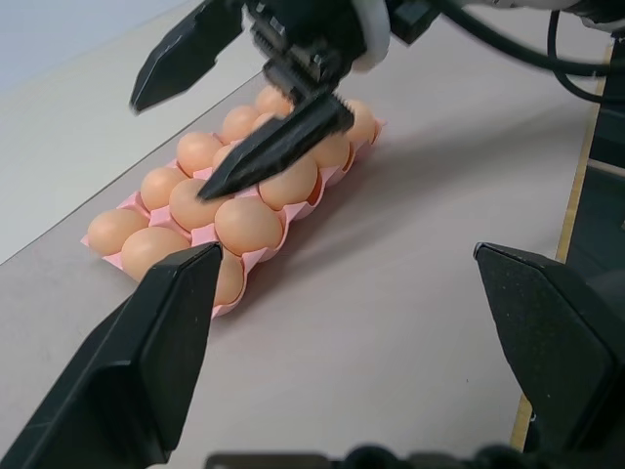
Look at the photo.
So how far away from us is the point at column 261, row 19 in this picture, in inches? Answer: 6.6 inches
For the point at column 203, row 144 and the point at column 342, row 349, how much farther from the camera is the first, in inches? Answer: 3.9 inches
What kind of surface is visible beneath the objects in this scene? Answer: The objects are on a plain, pale grey tabletop.
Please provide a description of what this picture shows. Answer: The picture shows a pink carton of light brown eggs on a pale grey surface, with a second dark robotic gripper above it and the black jaws of the camera's own gripper in the foreground.
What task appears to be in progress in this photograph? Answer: Robotic grippers appear to be handling eggs in a carton.
